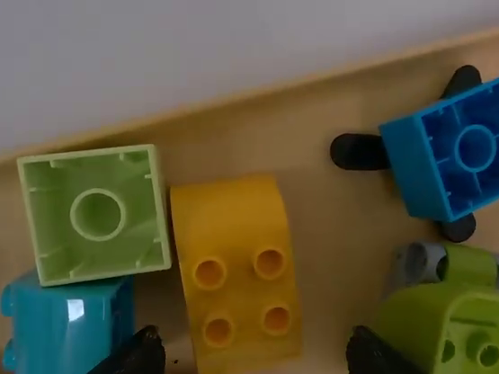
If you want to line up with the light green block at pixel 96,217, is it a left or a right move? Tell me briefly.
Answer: That's left.
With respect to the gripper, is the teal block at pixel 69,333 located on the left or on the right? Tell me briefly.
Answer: From what I can see, left.
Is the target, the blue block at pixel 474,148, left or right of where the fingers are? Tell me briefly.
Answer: Should be right.
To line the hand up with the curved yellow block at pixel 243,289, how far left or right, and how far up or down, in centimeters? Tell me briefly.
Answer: Just 0.3cm to the left and 1.1cm up.
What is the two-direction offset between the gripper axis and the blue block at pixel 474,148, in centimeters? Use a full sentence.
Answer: It's 6.5cm to the right and 4.6cm up in the gripper's frame.
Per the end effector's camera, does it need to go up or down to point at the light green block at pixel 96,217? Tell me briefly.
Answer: Direction: up.
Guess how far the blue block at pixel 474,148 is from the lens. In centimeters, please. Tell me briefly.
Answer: Roughly 10.3cm from the viewpoint.
